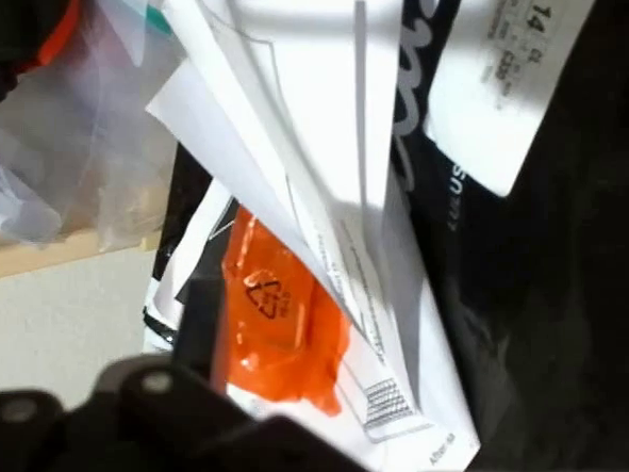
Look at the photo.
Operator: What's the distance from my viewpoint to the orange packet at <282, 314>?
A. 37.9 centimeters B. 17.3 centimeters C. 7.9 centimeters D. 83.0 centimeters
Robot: A
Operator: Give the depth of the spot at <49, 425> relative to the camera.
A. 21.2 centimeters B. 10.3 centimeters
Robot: B
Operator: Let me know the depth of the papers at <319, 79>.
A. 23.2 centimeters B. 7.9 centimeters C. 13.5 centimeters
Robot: A
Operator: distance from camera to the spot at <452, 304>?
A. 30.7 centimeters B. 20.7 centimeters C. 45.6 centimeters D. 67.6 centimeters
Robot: A
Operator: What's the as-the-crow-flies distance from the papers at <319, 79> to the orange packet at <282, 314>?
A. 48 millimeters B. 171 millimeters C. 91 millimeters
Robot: B
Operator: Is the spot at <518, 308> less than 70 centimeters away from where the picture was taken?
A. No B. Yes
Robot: B
